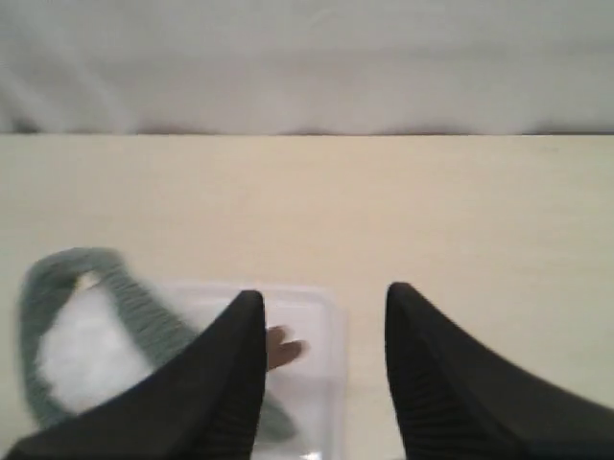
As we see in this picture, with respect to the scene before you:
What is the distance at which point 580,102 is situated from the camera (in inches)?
20.41

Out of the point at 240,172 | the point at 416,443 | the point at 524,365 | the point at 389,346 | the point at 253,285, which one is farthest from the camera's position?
the point at 240,172

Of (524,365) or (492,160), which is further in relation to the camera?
(492,160)

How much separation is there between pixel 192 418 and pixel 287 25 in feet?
1.52

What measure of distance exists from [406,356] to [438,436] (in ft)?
0.07

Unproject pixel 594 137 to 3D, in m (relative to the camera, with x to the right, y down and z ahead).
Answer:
(0.334, -0.085, 0.552)

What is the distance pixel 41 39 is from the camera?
1.736 feet

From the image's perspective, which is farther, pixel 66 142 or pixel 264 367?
pixel 66 142

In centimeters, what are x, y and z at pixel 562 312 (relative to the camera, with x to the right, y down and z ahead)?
(23.8, 9.5, 44.2)

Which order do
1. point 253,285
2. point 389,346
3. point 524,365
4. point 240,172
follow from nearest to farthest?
point 389,346
point 524,365
point 253,285
point 240,172

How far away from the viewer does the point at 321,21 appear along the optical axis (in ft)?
1.53

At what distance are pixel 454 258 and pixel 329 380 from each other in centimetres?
17.8

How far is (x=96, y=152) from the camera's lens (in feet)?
2.09

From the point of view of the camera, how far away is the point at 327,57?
504mm

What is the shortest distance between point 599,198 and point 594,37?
0.545 feet

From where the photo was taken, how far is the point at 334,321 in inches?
18.11

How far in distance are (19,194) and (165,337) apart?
0.45 m

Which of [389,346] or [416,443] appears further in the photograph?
[389,346]

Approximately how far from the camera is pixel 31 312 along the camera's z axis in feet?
1.04

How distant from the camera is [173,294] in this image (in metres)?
0.50

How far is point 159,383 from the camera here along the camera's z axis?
2.92 inches

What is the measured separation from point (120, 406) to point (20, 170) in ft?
2.21

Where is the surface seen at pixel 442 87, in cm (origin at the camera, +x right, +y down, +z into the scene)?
(15.0, -13.5, 52.2)
